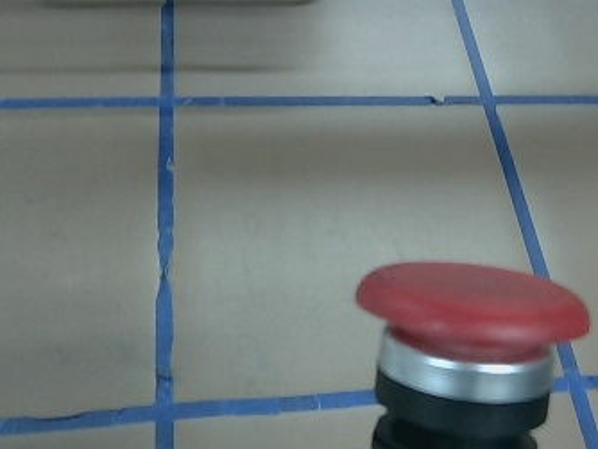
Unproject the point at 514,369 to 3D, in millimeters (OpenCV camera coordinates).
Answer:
(33, 22, 126)

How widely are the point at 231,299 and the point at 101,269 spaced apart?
81 mm

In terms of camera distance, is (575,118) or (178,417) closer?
(178,417)

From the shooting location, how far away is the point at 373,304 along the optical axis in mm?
133

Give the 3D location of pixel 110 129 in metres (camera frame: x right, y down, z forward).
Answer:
(-0.129, -0.065, 0.585)

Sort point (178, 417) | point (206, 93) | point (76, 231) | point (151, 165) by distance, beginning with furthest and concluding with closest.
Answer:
point (206, 93), point (151, 165), point (76, 231), point (178, 417)

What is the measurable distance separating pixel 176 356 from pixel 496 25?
39.2 centimetres

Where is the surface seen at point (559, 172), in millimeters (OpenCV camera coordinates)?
(188, -38, 587)

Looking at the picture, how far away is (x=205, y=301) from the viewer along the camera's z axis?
0.505 meters

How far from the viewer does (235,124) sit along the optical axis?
59.5cm

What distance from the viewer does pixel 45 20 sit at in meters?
0.646

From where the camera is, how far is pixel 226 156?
57.7 cm

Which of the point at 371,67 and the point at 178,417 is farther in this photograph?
the point at 371,67

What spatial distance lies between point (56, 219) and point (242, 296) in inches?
5.07

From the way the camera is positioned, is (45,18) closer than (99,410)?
No

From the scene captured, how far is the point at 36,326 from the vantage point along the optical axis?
0.489m

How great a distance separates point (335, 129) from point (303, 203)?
0.240ft

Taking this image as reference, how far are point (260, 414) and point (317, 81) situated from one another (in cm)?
27.1

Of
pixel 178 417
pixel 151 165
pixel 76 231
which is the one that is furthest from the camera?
pixel 151 165

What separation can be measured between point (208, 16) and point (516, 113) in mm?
251

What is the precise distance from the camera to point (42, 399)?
1.516 feet

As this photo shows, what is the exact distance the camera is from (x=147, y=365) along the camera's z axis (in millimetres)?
477

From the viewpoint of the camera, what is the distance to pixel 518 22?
0.688 meters
